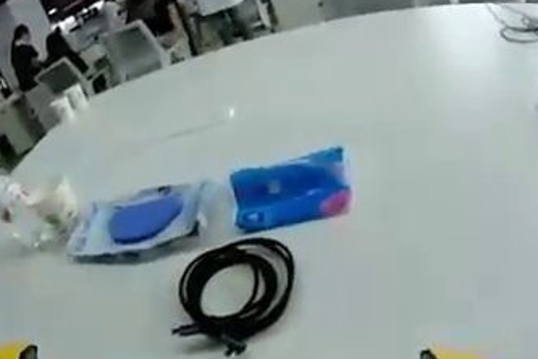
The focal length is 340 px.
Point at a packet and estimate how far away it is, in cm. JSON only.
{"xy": [291, 188], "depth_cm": 37.2}
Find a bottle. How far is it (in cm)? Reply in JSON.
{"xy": [20, 212], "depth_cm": 47.2}
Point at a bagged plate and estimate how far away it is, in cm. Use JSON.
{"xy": [136, 220], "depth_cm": 43.5}
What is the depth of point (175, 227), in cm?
40.2
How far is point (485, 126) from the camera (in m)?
0.348
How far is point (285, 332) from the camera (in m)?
0.259
